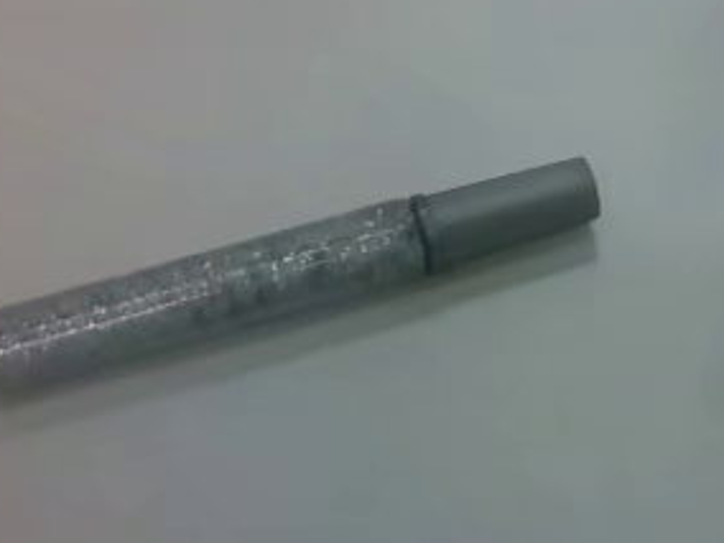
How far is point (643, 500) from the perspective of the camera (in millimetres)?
246

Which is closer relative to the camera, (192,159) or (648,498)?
(648,498)

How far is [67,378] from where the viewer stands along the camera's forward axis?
0.887 feet

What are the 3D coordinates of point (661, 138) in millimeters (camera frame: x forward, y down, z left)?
(293, -25, -57)

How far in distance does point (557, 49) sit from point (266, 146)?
0.061 meters

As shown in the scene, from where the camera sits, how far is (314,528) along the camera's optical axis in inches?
9.85

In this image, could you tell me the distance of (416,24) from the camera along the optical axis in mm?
319

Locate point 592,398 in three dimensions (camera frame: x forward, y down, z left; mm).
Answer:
(259, 22, -39)

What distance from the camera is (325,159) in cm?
29.9

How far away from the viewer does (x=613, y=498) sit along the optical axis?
0.812 feet

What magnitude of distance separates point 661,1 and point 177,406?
0.130m

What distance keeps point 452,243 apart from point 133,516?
0.233 feet

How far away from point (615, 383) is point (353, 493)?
48 mm

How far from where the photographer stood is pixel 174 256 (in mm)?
288

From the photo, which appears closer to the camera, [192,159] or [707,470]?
[707,470]

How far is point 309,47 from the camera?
0.318m

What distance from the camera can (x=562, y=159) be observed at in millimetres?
293

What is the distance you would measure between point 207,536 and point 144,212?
71 mm

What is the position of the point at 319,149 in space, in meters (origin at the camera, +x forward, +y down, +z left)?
(0.300, -0.023, 0.008)
